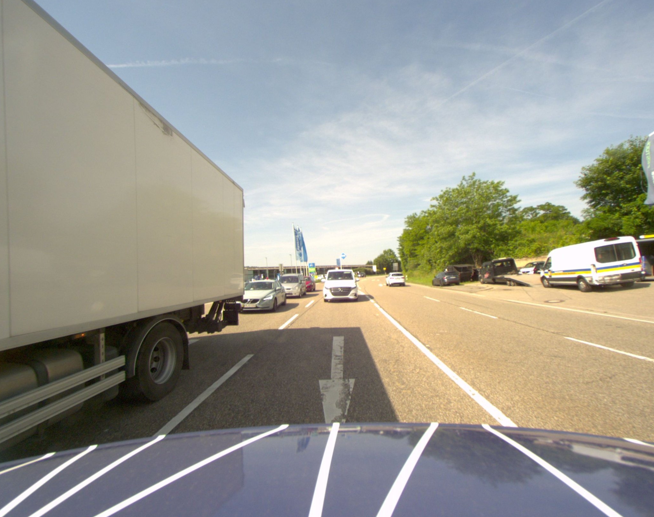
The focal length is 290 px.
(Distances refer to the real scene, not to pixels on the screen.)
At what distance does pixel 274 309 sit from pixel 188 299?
821 centimetres

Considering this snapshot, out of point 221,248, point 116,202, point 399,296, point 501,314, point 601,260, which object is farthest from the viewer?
point 399,296

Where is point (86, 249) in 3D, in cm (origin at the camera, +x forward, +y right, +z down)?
(271, -215, -7)

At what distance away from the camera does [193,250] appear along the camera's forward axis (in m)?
4.62

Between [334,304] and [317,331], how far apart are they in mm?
7675

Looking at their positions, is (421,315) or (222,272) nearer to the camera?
(222,272)

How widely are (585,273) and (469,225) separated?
2131cm

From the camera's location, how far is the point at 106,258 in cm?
293

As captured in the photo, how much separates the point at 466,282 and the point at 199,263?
30.7 metres

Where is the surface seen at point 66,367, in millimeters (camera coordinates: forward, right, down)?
(2902, -2563, 1083)

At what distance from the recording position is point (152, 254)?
3644 mm

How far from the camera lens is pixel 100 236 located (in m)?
2.88

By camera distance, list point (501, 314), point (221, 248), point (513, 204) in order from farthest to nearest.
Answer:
point (513, 204)
point (501, 314)
point (221, 248)

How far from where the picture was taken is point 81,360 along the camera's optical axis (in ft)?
10.2

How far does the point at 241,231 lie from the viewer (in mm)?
6850

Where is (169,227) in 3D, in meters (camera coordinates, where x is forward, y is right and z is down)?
(4.03, -2.10, -0.39)

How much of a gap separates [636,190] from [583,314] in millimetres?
20265

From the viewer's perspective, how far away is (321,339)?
295 inches

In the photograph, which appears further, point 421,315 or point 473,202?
point 473,202

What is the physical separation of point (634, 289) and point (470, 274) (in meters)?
17.1

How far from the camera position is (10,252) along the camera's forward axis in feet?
6.86

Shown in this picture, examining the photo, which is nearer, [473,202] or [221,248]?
[221,248]

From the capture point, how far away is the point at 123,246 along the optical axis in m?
3.15
